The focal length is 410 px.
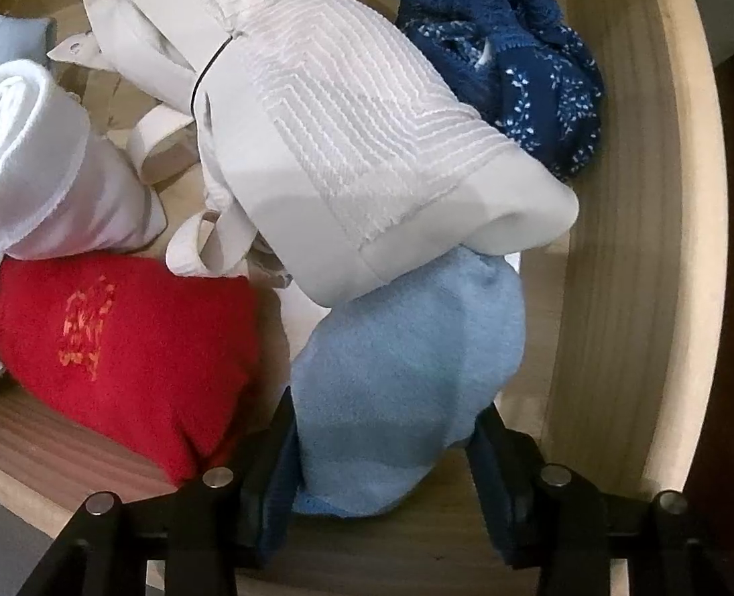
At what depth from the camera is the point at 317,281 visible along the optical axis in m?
0.083

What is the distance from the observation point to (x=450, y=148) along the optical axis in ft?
0.243

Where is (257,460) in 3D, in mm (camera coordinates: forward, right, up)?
(83, -24, -36)

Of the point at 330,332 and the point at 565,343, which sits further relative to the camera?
the point at 565,343

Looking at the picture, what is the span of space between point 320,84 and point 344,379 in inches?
2.51

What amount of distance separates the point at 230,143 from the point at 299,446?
7.3cm

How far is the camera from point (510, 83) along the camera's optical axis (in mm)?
108

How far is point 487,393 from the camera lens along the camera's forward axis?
0.096m

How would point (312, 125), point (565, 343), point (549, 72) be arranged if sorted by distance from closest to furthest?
point (312, 125)
point (549, 72)
point (565, 343)

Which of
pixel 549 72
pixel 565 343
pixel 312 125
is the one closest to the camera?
pixel 312 125

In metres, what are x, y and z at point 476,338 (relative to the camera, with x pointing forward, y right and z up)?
(0.091, 0.025, -0.009)

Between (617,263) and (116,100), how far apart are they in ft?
0.806

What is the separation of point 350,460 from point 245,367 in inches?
2.39

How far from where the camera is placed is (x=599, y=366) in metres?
0.124

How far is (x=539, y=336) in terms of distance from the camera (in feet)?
0.533

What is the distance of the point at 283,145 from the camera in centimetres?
7.4

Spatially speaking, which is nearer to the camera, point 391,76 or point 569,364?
point 391,76

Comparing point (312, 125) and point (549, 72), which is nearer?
point (312, 125)

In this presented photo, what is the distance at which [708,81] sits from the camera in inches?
2.96

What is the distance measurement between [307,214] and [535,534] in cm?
7.6

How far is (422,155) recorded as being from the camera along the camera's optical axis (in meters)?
0.074

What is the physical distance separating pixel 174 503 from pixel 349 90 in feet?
0.291

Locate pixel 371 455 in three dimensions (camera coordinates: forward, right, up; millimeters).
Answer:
(97, 1, -39)
